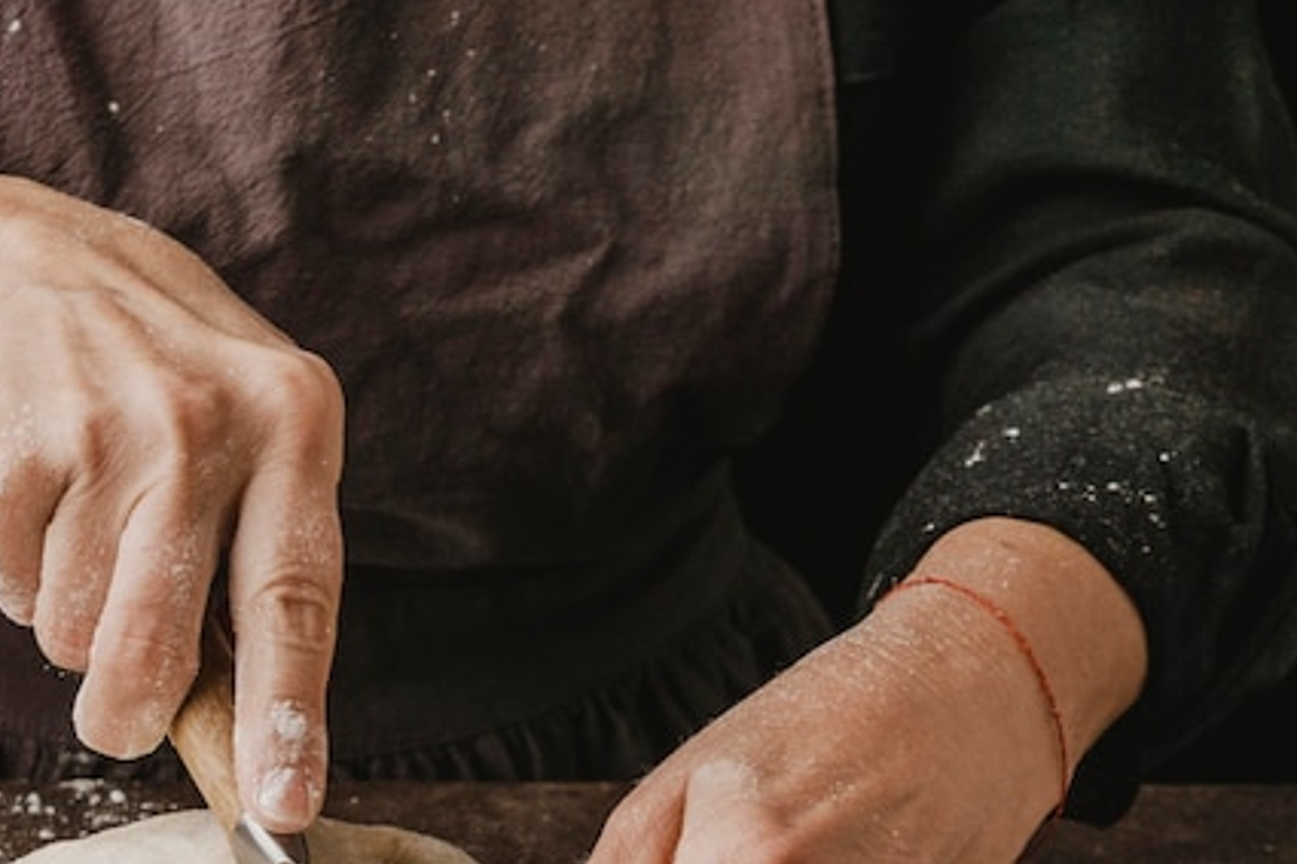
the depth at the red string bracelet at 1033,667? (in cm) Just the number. 95.3
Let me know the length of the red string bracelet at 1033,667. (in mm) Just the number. 64
